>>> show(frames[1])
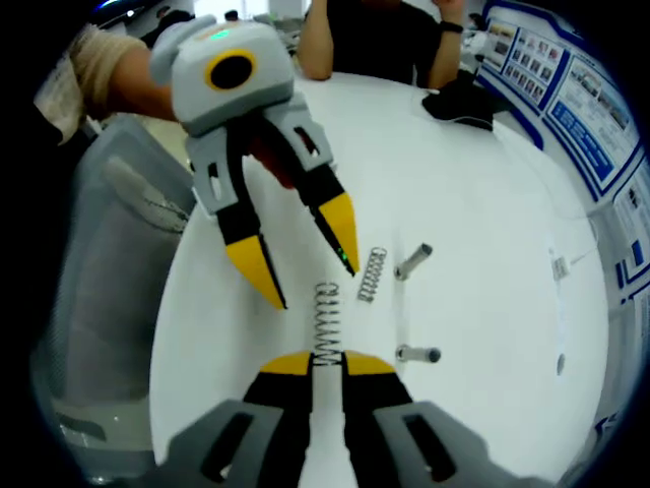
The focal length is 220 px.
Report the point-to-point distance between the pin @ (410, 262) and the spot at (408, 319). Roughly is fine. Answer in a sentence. It's about 6 cm.
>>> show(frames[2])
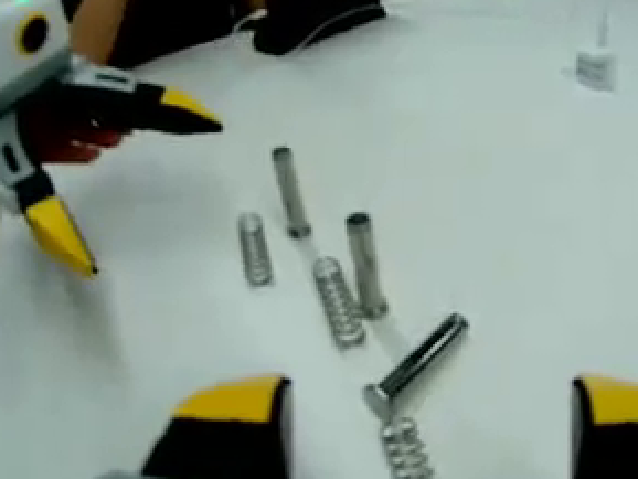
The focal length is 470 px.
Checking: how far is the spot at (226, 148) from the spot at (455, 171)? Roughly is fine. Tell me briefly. Close to 20 cm.
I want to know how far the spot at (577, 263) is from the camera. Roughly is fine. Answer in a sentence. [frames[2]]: The spot at (577, 263) sits about 23 cm away.
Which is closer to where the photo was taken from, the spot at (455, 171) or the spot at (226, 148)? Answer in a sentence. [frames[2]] It's the spot at (455, 171).
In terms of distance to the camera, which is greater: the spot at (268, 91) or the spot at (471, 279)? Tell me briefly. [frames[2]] Farther: the spot at (268, 91)
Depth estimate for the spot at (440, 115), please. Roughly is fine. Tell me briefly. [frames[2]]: About 38 cm from the camera.
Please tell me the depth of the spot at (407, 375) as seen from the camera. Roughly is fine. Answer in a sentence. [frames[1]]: It's 16 cm away.
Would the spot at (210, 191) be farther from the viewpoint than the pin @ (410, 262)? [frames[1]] nope
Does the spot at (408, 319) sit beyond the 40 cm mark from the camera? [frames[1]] nope
